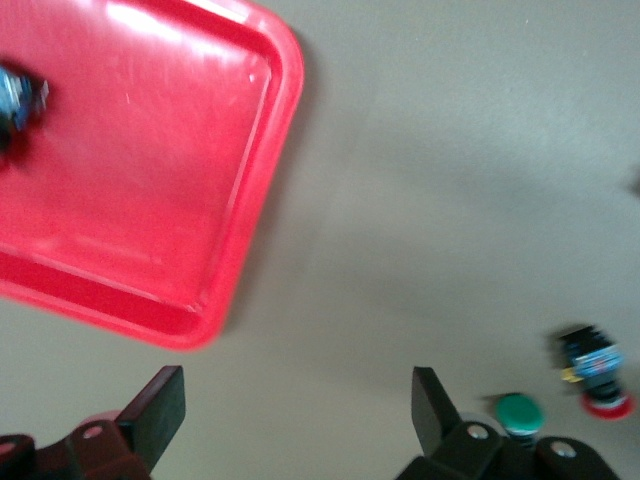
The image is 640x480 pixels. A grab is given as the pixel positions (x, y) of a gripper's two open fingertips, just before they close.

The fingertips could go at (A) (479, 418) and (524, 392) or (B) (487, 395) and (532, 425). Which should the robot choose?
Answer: B

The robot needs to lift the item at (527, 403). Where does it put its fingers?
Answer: [[501, 432], [526, 380]]

